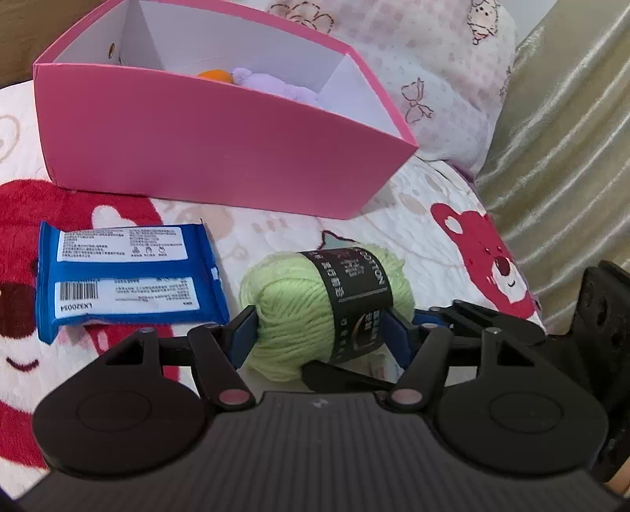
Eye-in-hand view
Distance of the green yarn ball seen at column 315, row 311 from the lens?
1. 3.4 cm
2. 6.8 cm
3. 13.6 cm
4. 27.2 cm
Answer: 3
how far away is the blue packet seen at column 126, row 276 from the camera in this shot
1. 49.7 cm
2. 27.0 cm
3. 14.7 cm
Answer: 3
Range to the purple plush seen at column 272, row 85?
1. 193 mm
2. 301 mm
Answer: 2
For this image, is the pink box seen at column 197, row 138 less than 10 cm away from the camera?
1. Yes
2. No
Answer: 2
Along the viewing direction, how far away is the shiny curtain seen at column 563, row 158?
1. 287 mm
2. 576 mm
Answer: 2
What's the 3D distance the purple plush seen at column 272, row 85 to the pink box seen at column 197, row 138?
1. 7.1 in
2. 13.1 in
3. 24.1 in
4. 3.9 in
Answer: 1
